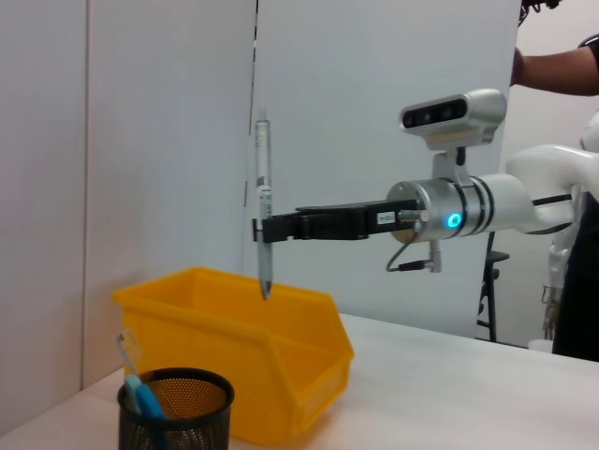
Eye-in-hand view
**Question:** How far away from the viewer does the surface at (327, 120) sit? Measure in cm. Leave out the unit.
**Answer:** 93.0

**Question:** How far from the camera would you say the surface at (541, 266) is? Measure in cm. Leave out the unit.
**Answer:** 254.1

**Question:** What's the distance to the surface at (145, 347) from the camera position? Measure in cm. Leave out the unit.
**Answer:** 57.1

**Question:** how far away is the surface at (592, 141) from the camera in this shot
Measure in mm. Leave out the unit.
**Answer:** 1918

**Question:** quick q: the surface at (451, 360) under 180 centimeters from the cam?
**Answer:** yes

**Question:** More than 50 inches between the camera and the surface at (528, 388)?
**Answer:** no

